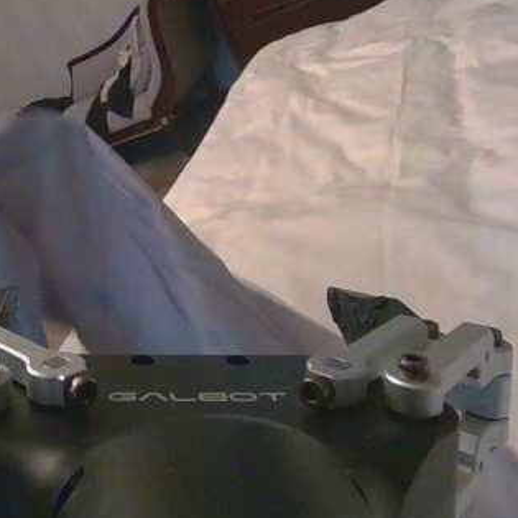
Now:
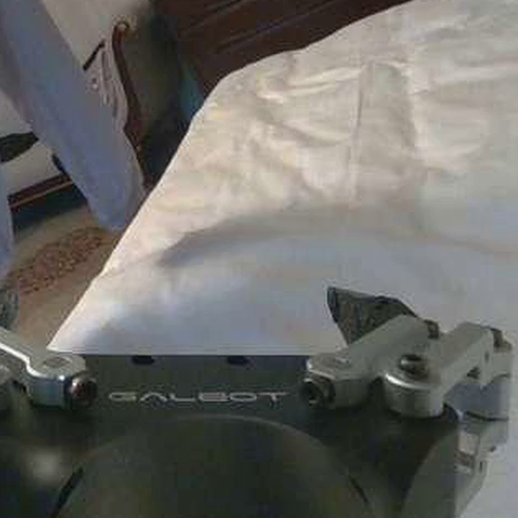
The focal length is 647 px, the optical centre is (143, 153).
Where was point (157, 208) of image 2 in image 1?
[192, 179]
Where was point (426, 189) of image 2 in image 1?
[473, 170]
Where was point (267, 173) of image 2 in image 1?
[306, 147]
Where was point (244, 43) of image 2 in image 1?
[281, 12]
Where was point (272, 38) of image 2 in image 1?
[310, 8]
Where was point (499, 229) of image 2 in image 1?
out of view
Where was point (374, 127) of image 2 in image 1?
[418, 104]
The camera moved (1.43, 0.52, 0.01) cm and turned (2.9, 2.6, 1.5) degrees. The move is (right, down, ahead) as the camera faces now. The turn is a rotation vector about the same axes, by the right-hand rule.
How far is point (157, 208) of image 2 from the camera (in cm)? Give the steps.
Match in image 1: (192, 179)
Lens distortion: small
With the camera's turn undone = (192, 179) rotated by (-2.9, -2.6, -1.5) degrees = (164, 211)
Shift in x = 164 - 157 = 7 px, too small to triangulate
Depth ≈ 108.0 cm
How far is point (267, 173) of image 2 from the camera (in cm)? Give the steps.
Match in image 1: (306, 147)
Lens distortion: small
With the camera's turn undone = (306, 147) rotated by (-2.9, -2.6, -1.5) degrees = (275, 176)
Shift in x = 275 - 267 = 8 px, too small to triangulate
Depth ≈ 99.1 cm
